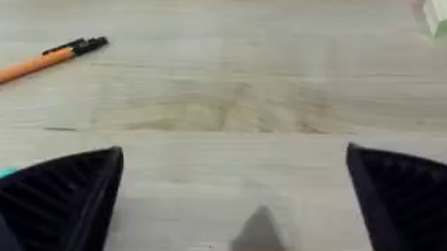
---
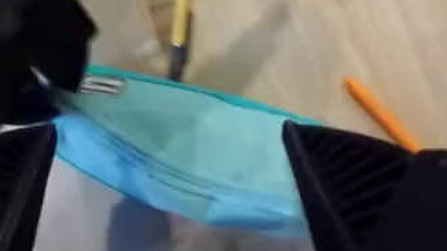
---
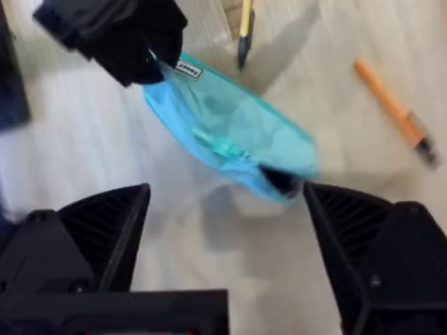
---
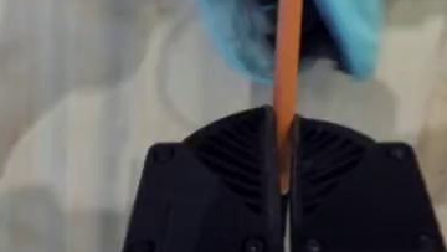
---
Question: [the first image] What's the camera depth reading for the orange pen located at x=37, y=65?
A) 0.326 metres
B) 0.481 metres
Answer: B

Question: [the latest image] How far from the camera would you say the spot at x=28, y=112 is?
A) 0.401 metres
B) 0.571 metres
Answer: A

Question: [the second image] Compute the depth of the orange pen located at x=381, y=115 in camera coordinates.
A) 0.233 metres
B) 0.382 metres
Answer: B

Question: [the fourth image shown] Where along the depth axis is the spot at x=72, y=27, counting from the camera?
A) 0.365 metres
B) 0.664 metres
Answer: A

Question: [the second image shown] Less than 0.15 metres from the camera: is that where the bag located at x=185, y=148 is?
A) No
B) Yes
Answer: A

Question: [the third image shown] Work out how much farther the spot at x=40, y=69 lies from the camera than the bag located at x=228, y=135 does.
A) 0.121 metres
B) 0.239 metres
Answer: A

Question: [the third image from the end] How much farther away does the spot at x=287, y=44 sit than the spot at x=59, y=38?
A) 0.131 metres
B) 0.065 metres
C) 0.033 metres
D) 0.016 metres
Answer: A

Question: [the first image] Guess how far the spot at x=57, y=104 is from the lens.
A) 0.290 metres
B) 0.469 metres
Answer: B

